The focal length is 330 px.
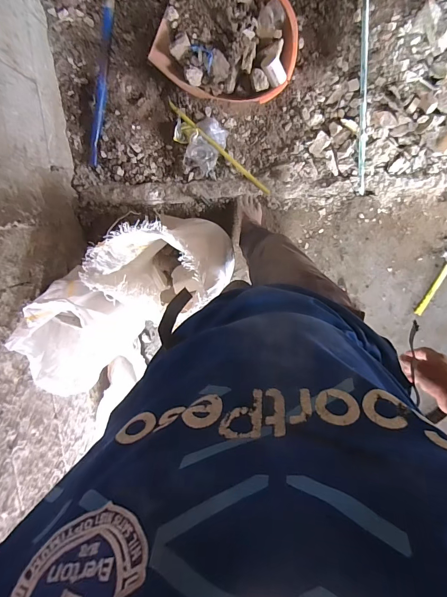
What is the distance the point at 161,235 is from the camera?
80.8 cm

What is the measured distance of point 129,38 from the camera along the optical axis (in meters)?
1.049

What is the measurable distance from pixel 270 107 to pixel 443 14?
1.971 feet

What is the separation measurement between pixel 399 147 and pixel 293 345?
1160 millimetres

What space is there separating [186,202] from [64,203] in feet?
1.337

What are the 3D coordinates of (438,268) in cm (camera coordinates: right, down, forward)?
(81.8, -11.5, 119.6)

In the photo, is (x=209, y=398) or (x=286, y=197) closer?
(x=209, y=398)

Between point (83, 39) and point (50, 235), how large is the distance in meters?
0.657

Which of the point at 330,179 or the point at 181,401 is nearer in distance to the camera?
the point at 181,401

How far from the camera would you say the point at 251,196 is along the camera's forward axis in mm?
1190

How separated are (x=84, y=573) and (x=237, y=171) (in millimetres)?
1176

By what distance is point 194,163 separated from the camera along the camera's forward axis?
3.846 feet

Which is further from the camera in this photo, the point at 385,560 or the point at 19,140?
the point at 19,140

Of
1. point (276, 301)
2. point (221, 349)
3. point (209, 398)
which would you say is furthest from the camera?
point (276, 301)

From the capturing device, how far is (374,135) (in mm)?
1105

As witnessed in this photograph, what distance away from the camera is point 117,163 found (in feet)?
3.909

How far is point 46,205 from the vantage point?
1020 millimetres

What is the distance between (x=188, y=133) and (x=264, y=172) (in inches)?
11.84

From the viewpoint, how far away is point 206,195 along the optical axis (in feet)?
3.924

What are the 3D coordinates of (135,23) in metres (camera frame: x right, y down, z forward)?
(-0.285, -0.901, 1.025)

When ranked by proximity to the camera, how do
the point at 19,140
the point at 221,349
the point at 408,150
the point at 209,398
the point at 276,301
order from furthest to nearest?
the point at 408,150 → the point at 19,140 → the point at 276,301 → the point at 221,349 → the point at 209,398

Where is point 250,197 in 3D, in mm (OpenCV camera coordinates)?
(103, -378, 1191)

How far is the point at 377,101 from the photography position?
106.3 cm
